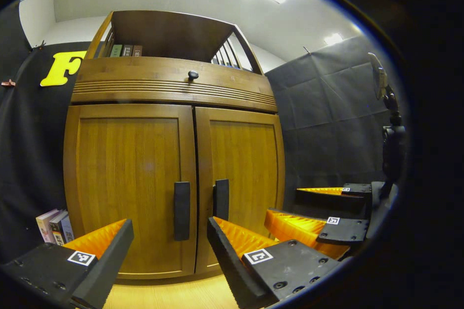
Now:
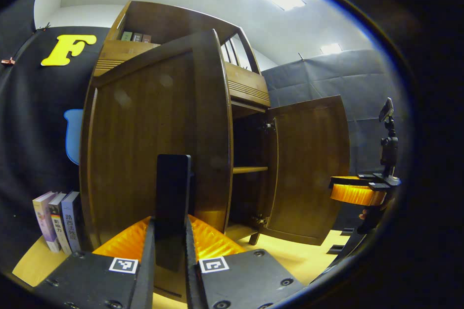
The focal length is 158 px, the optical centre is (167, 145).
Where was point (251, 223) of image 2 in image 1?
hidden
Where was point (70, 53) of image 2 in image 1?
[67, 71]
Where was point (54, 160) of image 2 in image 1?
[60, 178]
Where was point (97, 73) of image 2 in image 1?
[74, 99]
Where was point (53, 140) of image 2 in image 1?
[58, 159]
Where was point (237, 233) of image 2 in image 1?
hidden
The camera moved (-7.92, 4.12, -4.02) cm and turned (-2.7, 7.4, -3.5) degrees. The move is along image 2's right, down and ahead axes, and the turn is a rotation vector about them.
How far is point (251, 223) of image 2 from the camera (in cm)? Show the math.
In image 1: hidden, so can't triangulate
Estimated depth ≈ 49.0 cm
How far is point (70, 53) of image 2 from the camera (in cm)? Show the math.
In image 1: (67, 71)
Lens distortion: too large to triangulate
Estimated depth ≈ 64.2 cm
